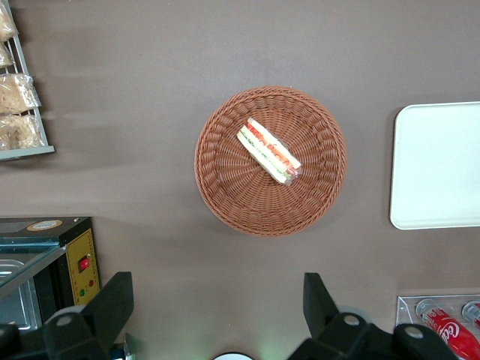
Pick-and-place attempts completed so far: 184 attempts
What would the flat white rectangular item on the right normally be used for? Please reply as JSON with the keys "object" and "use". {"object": "tray", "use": "carrying or serving food and other items"}
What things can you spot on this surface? I can see a wrapped sandwich in a round woven basket, a white tray, a rack of packaged bread, a black and yellow appliance, red bottles in a clear bin, and parts of a black gripper.
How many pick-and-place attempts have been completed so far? 184 attempts
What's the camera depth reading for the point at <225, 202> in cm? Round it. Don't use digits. sixty centimetres
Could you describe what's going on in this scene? A camera looks down on a plain grey-brown surface with food items and containers set out around it. A round woven holder with food in it sits near the middle, with a pale tray to the right and bagged goods on a rack to the left. Black gripper parts, an appliance and some red bottles appear along the lower part of the view.
